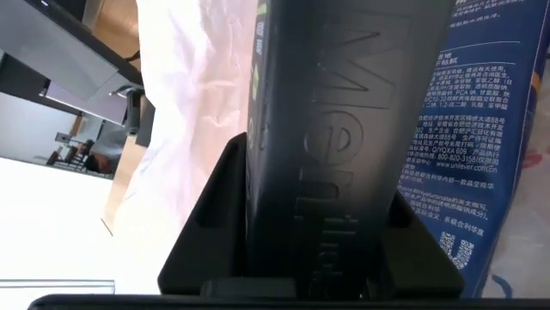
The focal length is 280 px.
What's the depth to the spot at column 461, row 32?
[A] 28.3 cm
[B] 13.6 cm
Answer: [B]
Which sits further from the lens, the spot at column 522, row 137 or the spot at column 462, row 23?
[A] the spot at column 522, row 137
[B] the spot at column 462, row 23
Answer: [B]
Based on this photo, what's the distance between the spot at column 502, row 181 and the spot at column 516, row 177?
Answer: 0.5 cm.
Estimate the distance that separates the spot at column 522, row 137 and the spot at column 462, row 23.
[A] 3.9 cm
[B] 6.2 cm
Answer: [B]
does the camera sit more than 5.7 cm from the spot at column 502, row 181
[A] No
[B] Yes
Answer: [B]
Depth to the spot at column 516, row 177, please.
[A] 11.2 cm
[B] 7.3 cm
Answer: [A]
